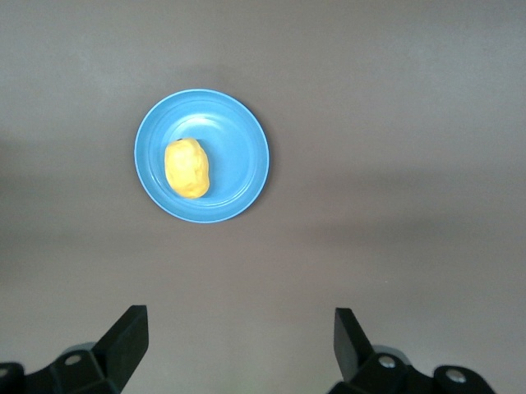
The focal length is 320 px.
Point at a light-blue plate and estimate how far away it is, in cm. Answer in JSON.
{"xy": [205, 115], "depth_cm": 46.8}
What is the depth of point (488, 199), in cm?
50.3
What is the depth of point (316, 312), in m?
0.556
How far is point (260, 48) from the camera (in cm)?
45.1
